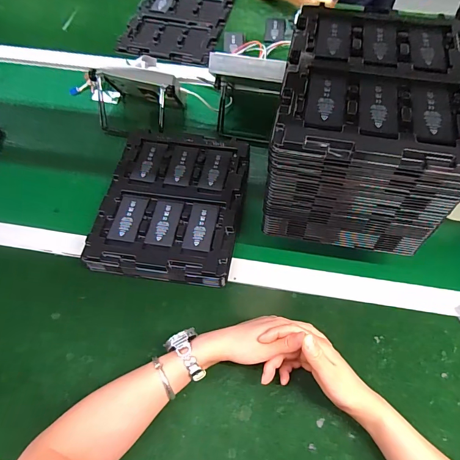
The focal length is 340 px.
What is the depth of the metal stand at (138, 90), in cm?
66.1
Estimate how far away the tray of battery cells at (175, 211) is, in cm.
56.8
